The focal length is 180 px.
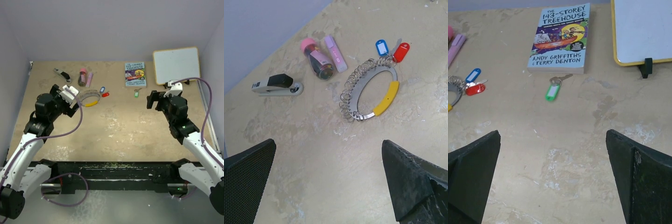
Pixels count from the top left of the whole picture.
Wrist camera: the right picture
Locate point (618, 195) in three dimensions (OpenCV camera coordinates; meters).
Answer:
(0.097, 0.140, 0.308)

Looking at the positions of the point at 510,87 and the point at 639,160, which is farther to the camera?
the point at 510,87

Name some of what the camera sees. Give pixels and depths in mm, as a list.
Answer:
- paperback book (562, 37): 442 mm
- green-tagged key (552, 91): 403 mm
- small whiteboard (655, 28): 364 mm

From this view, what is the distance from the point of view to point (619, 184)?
0.393 feet

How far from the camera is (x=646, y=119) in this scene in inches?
13.97

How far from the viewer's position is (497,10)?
55.3 cm

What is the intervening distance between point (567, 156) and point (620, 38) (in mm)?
257

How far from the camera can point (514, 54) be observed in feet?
1.534

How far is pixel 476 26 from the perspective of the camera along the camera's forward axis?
535 millimetres

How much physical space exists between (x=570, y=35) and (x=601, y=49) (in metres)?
0.081

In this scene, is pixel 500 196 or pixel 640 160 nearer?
pixel 640 160

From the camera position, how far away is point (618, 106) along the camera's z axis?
0.373m

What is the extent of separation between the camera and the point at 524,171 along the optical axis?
34.4 cm

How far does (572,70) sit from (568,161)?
0.195 m

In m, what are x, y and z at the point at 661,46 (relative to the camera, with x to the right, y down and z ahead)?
(0.199, -0.128, 0.368)

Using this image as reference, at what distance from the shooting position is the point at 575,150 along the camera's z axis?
1.139ft

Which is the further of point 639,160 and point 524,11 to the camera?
point 524,11

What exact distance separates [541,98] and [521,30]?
0.225m
